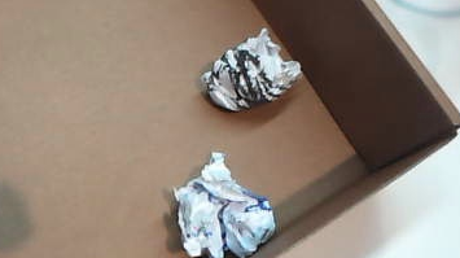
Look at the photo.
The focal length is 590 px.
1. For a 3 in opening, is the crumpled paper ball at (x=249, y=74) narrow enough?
yes
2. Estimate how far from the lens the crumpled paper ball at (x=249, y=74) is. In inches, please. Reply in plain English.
10 in, roughly.
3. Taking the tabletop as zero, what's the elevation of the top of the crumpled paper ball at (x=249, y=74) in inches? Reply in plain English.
It reaches 1 in.
